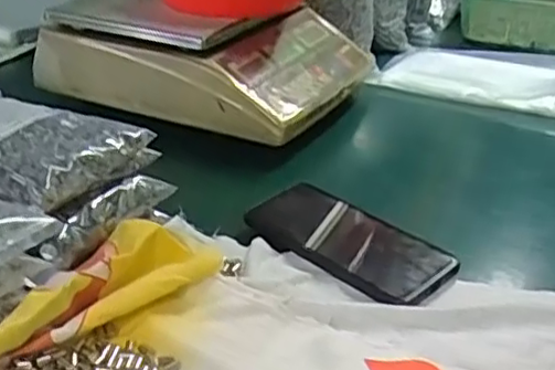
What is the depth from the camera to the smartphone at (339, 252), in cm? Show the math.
Edge pixels: (262, 202), (439, 290)
Real span across the view ≈ 15.7 cm
Span in the image = √((439 - 262)² + (290 - 202)²) = 198 px
Focal length ≈ 690 px
Depth = focal length · real span / span in the image = 690 · 15.7 / 198 = 54.7 cm
